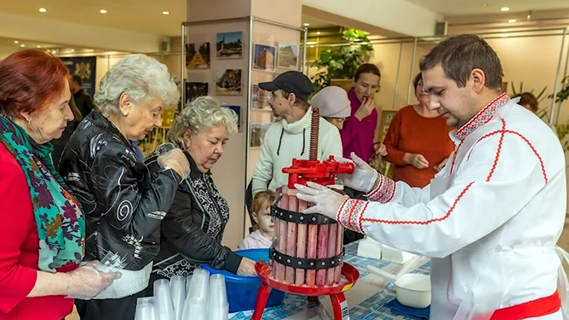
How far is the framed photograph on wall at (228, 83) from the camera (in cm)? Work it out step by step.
Opposite edges: (215, 82), (241, 82)
Real span ≈ 20.4 cm
Apparent span = 241 - 215 = 26 px
Focal length ≈ 490 px
Distance = focal length × real span / apparent span = 490 × 20.4 / 26 = 384.5 cm
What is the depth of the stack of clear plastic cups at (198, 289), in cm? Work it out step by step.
Opposite edges: (200, 268), (205, 307)
Real span ≈ 10.3 cm
Apparent span = √((205 - 200)² + (307 - 268)²) = 39 px
Distance = focal length × real span / apparent span = 490 × 10.3 / 39 = 129.4 cm
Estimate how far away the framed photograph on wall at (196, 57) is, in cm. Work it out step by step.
Opposite edges: (197, 42), (197, 69)
Real span ≈ 21.2 cm
Apparent span = 69 - 42 = 27 px
Distance = focal length × real span / apparent span = 490 × 21.2 / 27 = 384.7 cm
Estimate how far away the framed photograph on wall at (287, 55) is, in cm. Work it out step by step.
Opposite edges: (287, 43), (287, 69)
Real span ≈ 21.1 cm
Apparent span = 69 - 43 = 26 px
Distance = focal length × real span / apparent span = 490 × 21.1 / 26 = 397.7 cm
